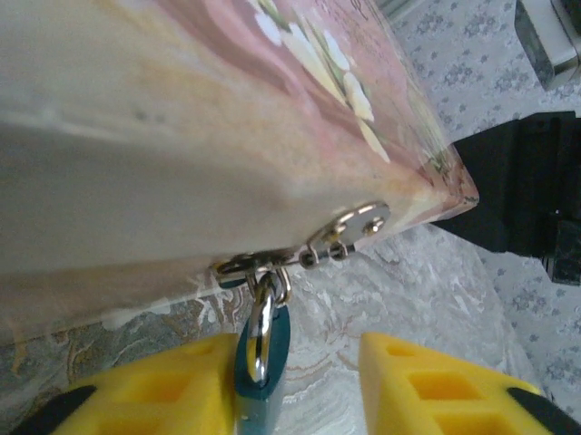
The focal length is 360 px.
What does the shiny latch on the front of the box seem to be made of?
It seems to be made of metal.
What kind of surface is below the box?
A grey, marble-patterned surface
Work out how far the gripper fingertips are from the shiny hasp at (349, 227). (Unit: centimetres) Reply in plain English.
Estimated at 4.2 centimetres.
State the distance between the gripper fingertips and the teal padlock at (263, 358). (Unit: centimetres) Reply in plain English.
2.0 centimetres away.
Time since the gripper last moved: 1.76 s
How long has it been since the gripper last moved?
1.76 s
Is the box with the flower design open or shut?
The box appears to be shut.
